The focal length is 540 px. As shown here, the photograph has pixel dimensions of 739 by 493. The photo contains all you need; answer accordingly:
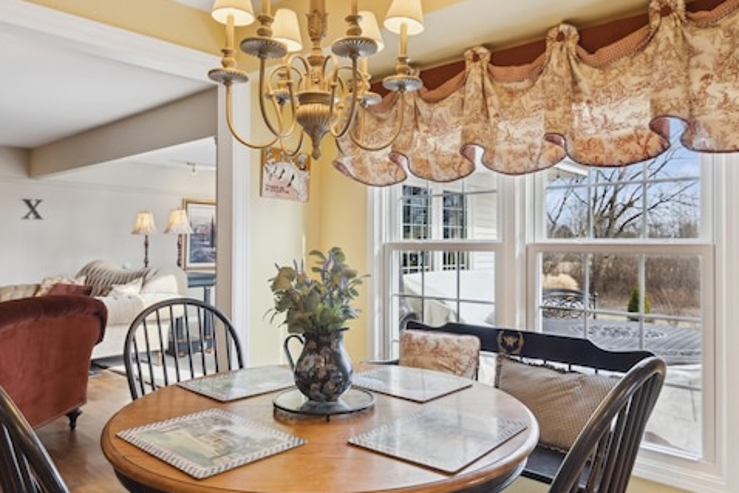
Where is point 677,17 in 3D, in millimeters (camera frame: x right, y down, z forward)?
(1118, -831, 1964)

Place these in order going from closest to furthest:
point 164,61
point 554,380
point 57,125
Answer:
point 554,380 < point 164,61 < point 57,125

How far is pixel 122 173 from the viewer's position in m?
7.63

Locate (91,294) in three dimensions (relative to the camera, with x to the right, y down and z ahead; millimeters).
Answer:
(-3091, 533, 5945)

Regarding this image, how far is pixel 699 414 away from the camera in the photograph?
2.12 m

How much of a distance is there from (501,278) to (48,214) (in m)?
6.71

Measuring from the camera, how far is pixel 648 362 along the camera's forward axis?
1.07 m

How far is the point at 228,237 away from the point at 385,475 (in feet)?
6.87

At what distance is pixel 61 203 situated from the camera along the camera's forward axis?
23.8 ft

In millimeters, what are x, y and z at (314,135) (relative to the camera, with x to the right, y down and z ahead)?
(-177, -358, 1721)

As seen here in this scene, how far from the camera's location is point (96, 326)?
3536mm

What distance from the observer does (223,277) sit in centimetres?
299

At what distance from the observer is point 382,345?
10.5 feet

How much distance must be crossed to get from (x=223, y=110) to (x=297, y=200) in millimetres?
667

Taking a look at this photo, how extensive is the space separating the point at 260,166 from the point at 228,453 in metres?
2.10

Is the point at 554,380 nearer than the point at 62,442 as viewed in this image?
Yes

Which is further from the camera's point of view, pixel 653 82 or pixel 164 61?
pixel 164 61

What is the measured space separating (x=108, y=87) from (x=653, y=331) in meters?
4.03

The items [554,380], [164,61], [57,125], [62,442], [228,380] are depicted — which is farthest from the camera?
[57,125]

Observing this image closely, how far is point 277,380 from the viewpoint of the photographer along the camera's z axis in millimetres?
1876

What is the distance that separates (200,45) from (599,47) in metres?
1.94

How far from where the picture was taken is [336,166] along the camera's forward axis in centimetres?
311

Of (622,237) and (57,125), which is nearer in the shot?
(622,237)
